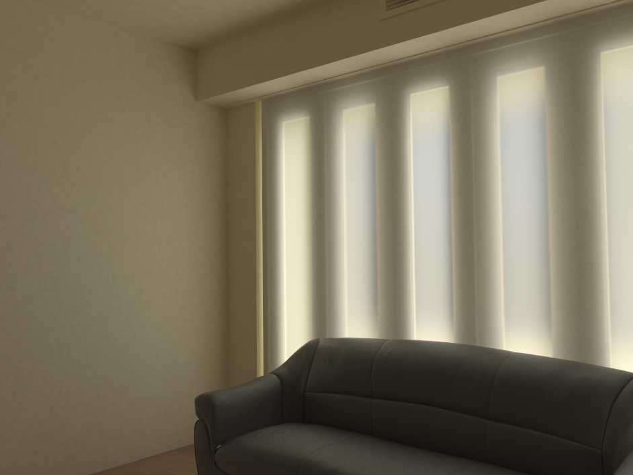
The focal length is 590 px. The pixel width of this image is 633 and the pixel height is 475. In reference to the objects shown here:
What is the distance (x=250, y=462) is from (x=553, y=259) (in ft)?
6.07

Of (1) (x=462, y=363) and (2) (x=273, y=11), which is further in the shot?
(2) (x=273, y=11)

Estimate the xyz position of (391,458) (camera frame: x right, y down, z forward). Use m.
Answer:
(0.35, 1.01, 2.74)

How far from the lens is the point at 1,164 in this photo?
3.51 meters

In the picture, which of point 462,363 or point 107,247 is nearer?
point 462,363

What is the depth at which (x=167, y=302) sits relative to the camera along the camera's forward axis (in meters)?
4.36

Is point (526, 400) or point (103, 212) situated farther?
point (103, 212)

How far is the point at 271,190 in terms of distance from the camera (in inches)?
174

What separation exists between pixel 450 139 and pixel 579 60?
30.8 inches

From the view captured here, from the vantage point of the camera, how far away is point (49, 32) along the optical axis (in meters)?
3.75

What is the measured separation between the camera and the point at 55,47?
3778 millimetres

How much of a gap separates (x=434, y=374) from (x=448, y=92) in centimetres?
161

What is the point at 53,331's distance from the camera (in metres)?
3.73

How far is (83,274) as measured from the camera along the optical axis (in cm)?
388

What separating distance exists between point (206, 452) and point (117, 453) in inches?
43.6

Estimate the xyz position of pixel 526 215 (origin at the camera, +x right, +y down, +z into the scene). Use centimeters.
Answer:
(111, -12, 314)

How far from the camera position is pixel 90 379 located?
153 inches

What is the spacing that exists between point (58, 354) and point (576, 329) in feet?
9.94

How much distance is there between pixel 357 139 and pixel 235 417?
1.89 metres

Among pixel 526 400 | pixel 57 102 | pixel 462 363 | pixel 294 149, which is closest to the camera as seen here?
pixel 526 400

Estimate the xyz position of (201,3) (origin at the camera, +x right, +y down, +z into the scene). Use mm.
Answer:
(-727, -1477, 3740)

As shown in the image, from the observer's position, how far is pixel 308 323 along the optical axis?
13.7ft

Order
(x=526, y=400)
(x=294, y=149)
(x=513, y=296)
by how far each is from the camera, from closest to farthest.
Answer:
(x=526, y=400)
(x=513, y=296)
(x=294, y=149)
